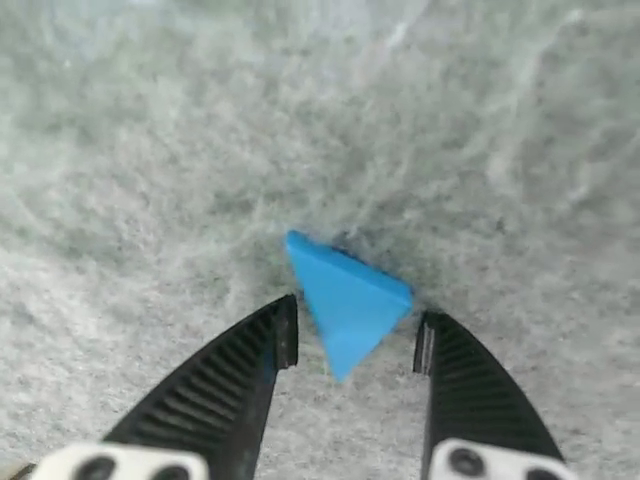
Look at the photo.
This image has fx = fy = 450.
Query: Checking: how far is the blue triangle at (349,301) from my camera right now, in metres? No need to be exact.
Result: The camera is 0.11 metres from the blue triangle at (349,301).
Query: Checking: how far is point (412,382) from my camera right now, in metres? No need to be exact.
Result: The camera is 0.13 metres from point (412,382).
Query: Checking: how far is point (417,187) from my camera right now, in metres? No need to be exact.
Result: The camera is 0.10 metres from point (417,187).
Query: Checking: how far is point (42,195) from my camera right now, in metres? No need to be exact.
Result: The camera is 0.11 metres from point (42,195).
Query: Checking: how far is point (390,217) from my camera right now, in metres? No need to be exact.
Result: The camera is 0.10 metres from point (390,217).
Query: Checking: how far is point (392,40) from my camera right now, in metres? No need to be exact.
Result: The camera is 0.08 metres from point (392,40).
